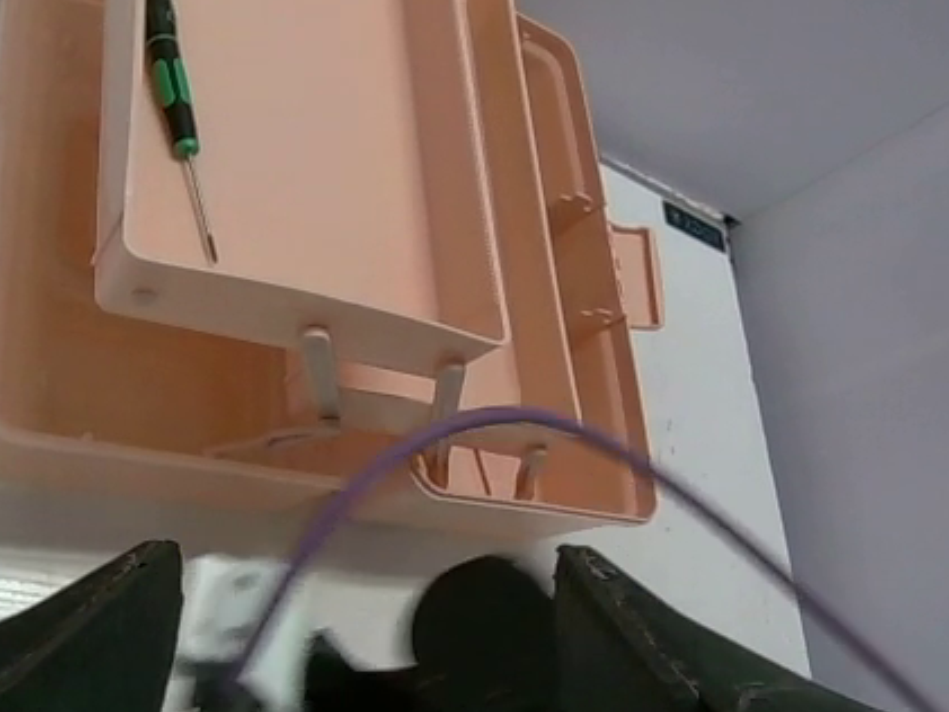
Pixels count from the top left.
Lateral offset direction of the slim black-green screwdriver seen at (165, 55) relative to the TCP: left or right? Left, as far as I can tell.
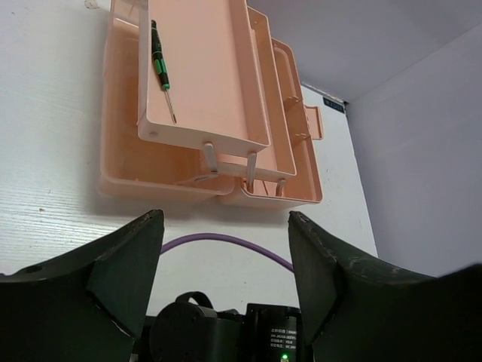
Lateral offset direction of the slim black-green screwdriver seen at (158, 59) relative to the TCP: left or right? Left, as far as I can tell.
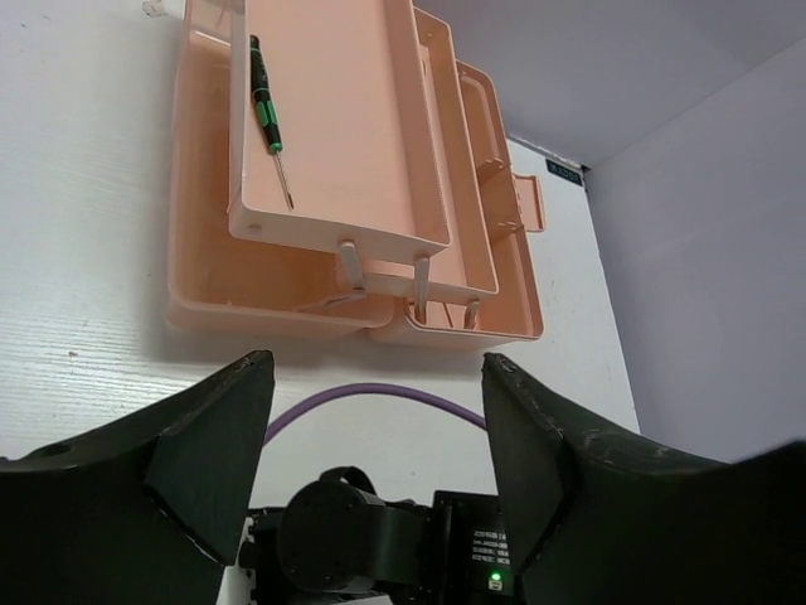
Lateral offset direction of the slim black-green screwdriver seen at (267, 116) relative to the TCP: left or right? Left, as far as I can tell.
